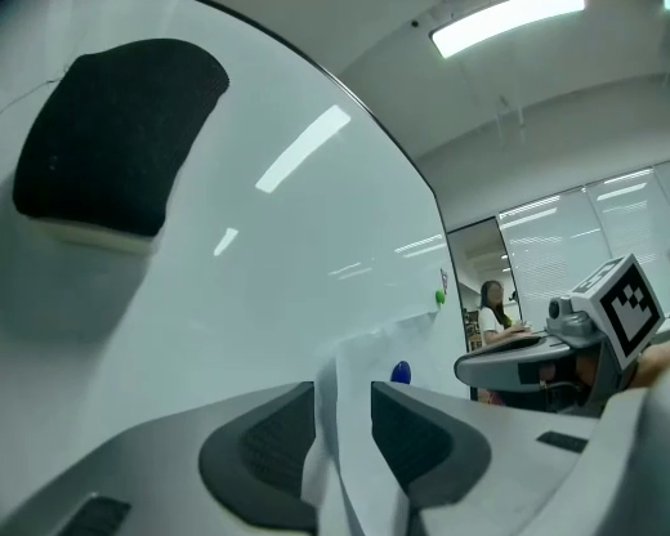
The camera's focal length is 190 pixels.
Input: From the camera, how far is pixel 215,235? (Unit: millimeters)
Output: 90 mm
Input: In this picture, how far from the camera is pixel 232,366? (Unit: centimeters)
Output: 7.7 cm
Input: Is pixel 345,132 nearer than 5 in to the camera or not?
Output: no
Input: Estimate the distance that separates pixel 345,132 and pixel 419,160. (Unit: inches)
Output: 120.3 in
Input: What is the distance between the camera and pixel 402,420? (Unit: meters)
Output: 0.059 m
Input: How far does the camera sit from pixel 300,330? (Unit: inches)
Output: 4.3 in
